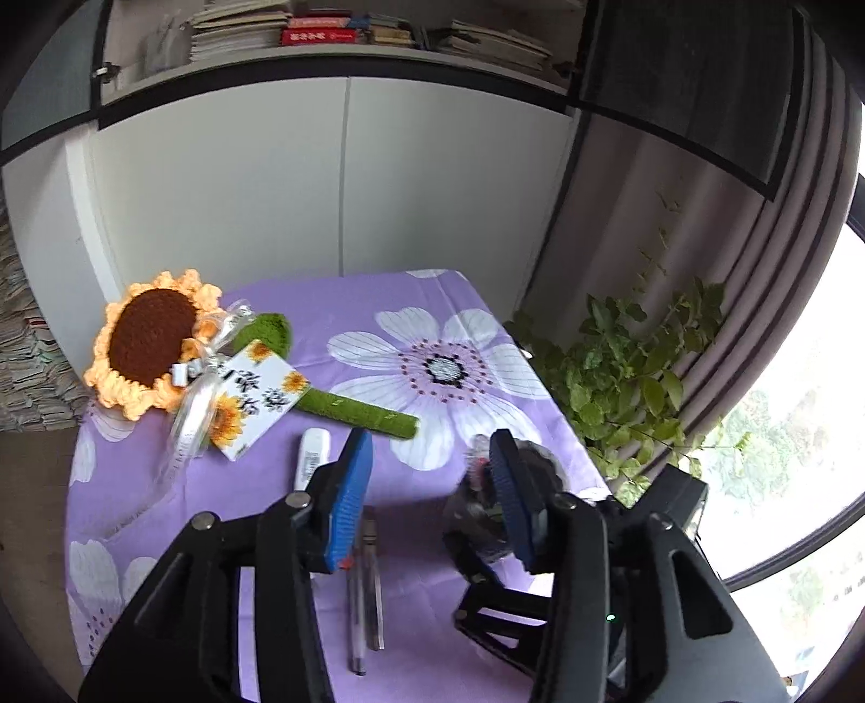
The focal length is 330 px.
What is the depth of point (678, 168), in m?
0.462
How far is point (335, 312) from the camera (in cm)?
42.3
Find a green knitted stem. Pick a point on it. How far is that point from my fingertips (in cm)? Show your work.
Where the fingertips would meet: at (433, 440), depth ≈ 13.1 cm
Green knitted stem: at (356, 413), depth ≈ 29.9 cm
Ahead = object depth - fingertip depth = 29.9 - 13.1 = 16.8 cm
Right of the fingertips ≈ -7.2 cm
Down from the fingertips ≈ 2.1 cm
Total distance = √(ahead² + right² + down²) = √(16.8² + (-7.2)² + 2.1²) = 18.4 cm
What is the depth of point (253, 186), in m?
0.488
